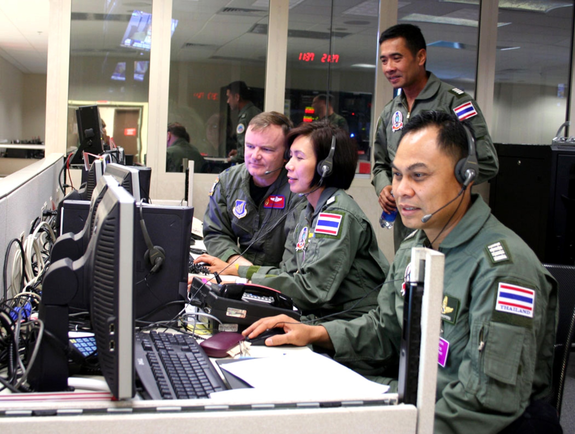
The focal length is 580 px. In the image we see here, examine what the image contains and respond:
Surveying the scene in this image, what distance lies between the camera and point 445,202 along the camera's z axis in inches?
49.3

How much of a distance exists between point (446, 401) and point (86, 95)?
13.8 feet

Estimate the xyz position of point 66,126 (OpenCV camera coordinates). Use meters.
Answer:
(-1.71, -0.70, 4.48)

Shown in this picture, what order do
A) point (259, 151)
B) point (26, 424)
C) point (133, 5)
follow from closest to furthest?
point (26, 424) < point (259, 151) < point (133, 5)

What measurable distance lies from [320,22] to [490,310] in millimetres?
4466

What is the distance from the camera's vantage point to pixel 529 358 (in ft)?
3.46

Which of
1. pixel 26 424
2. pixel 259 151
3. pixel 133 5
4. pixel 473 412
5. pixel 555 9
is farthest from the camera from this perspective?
pixel 555 9

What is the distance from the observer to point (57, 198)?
333 centimetres

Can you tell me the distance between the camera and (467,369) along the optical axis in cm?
108

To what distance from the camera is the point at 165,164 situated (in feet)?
15.6

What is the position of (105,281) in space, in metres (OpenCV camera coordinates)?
(-0.24, 0.09, 0.77)

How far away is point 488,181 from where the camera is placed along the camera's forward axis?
5.18m

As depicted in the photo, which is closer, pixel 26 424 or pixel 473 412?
pixel 26 424

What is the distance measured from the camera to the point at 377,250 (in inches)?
72.1

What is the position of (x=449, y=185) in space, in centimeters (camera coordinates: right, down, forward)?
(35, -7, 126)

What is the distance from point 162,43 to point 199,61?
341 mm

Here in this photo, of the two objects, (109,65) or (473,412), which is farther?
(109,65)

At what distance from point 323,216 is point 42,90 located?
14.9 m

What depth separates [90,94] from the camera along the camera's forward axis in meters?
4.62

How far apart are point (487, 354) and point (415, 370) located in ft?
1.04

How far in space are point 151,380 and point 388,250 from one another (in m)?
4.45

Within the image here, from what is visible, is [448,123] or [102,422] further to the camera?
[448,123]

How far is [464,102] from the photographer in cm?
272
